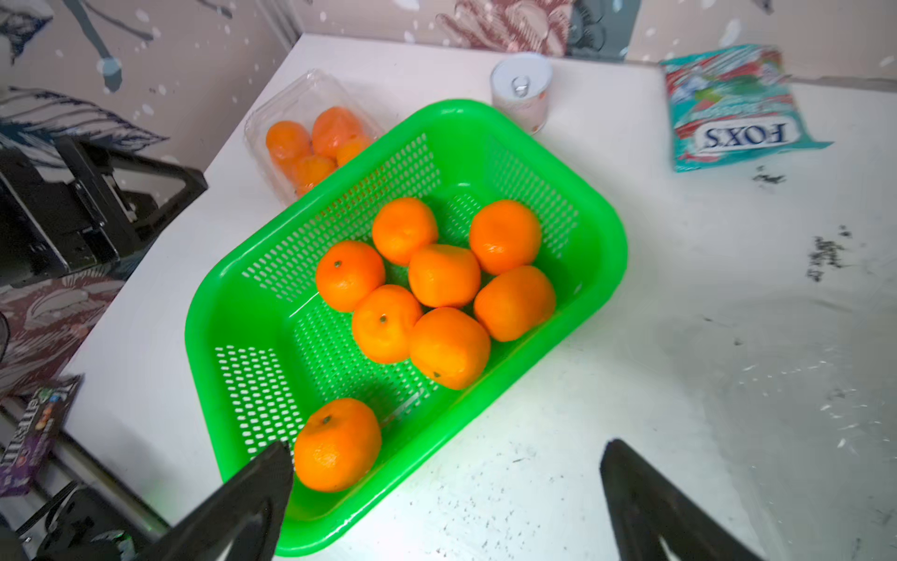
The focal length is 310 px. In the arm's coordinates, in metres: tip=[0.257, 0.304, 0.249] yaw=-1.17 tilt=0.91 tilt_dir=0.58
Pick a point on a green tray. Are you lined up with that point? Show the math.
Green tray: pixel (194, 315)
Going straight down, the gripper lands at: (500, 440)
Offset right in the image ≈ -0.290 m
Offset up in the image ≈ 0.101 m
Image right, in the arm's axes = (cos(yaw), sin(yaw)) = (cos(-1.17), sin(-1.17)) = (0.390, -0.921)
Image up, in the arm's axes = (-sin(yaw), cos(yaw)) = (0.921, 0.390)
Move = offset right * image right + offset up * image up = -0.290 * (0.390, -0.921) + 0.101 * (0.921, 0.390) = (-0.020, 0.306) m
Goal = tip + move = (0.257, 0.304) + (-0.020, 0.306) = (0.237, 0.610) m
Length of the move = sqrt((-0.020)^2 + 0.306^2) = 0.307 m
Lined up (within 0.02 m)? 0.307 >= 0.02, so no
